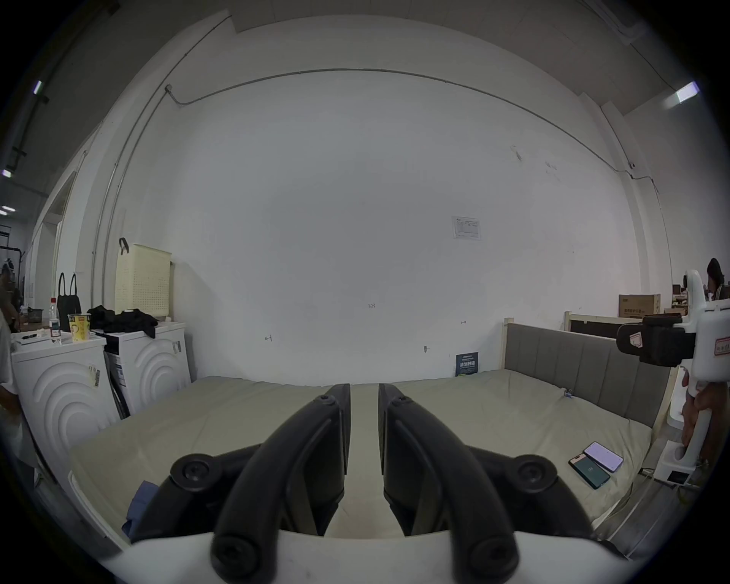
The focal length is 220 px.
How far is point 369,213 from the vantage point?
130.5 centimetres

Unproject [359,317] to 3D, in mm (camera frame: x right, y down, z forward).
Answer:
(-32, 145, 1284)

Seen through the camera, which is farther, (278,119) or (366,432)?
(278,119)

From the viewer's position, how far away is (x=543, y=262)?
4.555 feet

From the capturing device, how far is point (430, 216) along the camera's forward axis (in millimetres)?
1331

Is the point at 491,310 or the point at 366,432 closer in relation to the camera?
the point at 366,432

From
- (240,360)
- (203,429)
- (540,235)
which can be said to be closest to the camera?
(203,429)

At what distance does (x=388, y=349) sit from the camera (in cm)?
128.8

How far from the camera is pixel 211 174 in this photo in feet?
4.048

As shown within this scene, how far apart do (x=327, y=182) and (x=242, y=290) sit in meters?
0.889

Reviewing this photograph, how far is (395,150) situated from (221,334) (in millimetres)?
1756

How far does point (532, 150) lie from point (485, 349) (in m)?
2.018

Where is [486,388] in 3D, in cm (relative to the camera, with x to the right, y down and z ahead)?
(65.0, 51.2, 97.0)

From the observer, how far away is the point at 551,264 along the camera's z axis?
4.574ft

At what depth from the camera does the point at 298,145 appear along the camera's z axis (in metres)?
1.281

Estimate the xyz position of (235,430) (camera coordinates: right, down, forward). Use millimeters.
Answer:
(-497, 526, 622)

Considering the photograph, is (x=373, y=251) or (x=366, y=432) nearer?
(x=366, y=432)

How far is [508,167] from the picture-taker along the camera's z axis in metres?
1.393

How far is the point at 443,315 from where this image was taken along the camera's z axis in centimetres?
132.0

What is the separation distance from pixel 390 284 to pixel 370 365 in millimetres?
513

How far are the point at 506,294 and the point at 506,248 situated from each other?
0.342 meters

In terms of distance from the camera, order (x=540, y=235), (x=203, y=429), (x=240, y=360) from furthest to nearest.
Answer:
(x=540, y=235)
(x=240, y=360)
(x=203, y=429)

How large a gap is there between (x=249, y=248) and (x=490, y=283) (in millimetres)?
1641
